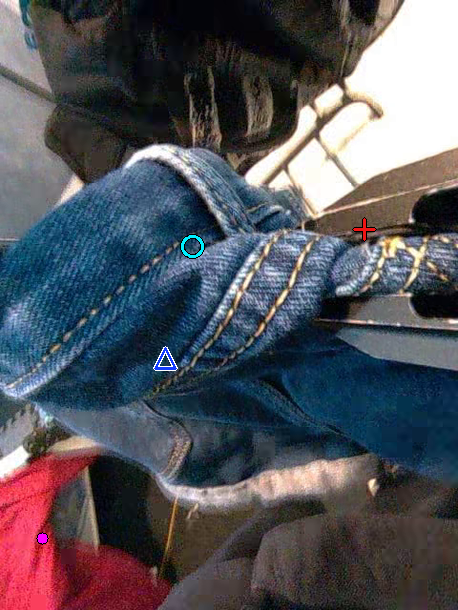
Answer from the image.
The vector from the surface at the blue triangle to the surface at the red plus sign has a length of five centimetres.
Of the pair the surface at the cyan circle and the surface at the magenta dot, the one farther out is the surface at the magenta dot.
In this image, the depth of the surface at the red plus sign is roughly seven centimetres.
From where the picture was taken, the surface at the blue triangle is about eight centimetres away.
